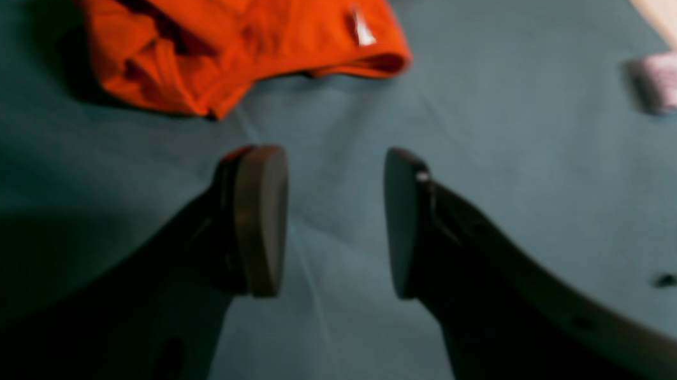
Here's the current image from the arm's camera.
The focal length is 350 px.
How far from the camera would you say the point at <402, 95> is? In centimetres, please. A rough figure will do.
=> Close to 25 centimetres.
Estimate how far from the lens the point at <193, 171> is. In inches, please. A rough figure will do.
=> 8 inches, roughly.
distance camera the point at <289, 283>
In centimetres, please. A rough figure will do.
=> The point at <289, 283> sits about 21 centimetres away.
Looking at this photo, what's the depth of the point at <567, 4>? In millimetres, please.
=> Looks like 301 millimetres.
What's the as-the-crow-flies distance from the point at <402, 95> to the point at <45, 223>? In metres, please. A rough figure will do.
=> They're about 0.23 metres apart.
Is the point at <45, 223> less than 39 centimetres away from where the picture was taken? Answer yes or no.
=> yes
